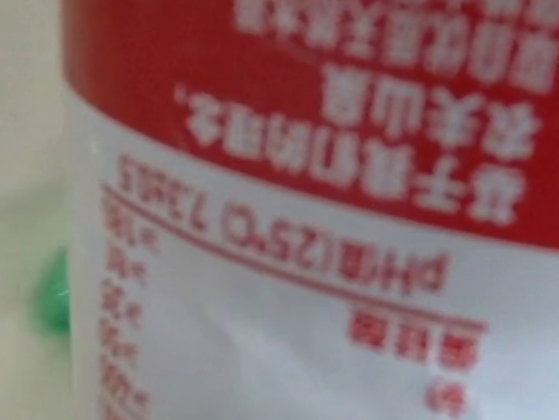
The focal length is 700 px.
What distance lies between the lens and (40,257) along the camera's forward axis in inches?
13.13

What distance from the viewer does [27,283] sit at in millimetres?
328

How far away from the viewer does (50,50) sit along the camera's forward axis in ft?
1.220

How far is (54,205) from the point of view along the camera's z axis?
345mm

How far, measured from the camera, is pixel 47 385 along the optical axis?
1.032ft

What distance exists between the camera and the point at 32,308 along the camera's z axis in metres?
0.324
